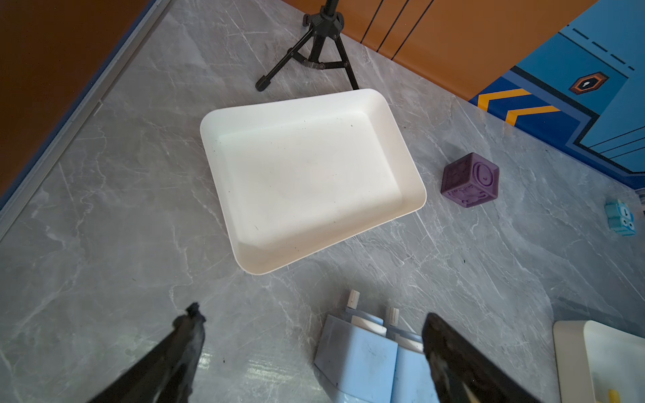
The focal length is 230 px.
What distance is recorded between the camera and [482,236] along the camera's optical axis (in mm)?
390

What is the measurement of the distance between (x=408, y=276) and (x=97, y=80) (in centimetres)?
52.2

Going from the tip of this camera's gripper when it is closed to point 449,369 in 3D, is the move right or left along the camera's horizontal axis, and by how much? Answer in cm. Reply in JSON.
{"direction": "right", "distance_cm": 4.8}

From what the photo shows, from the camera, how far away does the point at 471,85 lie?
1.589 ft

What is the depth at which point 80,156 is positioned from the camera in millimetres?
252

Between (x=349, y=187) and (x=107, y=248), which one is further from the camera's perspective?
(x=349, y=187)

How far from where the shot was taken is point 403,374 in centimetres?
21.1

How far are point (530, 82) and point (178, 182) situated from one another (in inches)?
25.69

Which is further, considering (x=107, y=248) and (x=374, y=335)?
(x=107, y=248)

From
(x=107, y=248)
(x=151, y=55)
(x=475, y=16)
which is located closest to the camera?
(x=107, y=248)

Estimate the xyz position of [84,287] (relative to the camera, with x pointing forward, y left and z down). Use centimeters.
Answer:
(22.2, 22.8, 8.2)

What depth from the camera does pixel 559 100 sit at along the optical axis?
0.465 meters

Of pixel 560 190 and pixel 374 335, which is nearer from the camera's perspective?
pixel 374 335

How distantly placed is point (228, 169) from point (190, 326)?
0.776ft

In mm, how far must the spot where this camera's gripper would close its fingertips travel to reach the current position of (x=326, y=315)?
204

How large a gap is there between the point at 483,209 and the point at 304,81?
38.1cm

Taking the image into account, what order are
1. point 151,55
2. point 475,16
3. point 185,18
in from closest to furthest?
point 151,55, point 185,18, point 475,16

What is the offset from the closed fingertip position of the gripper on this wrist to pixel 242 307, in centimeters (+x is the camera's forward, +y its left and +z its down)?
(16.1, 8.4, 6.5)

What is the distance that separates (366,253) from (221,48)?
1.177ft

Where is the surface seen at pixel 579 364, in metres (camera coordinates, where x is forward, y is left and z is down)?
(0.340, -0.396, 0.234)

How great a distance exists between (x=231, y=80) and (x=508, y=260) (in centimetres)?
53.4

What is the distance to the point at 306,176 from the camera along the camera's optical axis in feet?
1.057

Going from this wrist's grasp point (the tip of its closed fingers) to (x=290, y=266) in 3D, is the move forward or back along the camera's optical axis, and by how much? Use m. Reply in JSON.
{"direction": "forward", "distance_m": 0.188}

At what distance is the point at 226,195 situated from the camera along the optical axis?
11.17 inches

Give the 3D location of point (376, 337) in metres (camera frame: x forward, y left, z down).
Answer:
(0.213, -0.057, 0.122)

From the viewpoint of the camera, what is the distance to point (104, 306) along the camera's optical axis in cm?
22.2

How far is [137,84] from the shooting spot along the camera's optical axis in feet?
0.962
